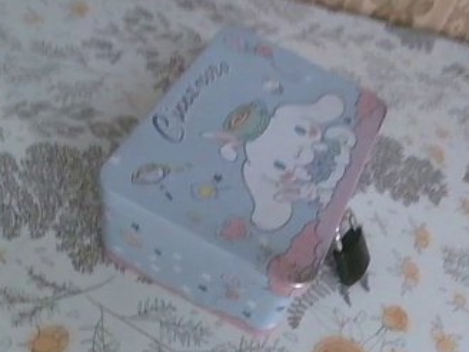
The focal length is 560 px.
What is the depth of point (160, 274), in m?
0.340
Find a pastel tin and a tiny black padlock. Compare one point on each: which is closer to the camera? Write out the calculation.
Pastel tin: at (228, 191), depth ≈ 31.3 cm
Tiny black padlock: at (349, 249), depth ≈ 37.7 cm
Depths: 31.3 < 37.7
Answer: pastel tin
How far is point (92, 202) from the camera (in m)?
0.374
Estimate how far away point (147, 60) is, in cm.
46.2
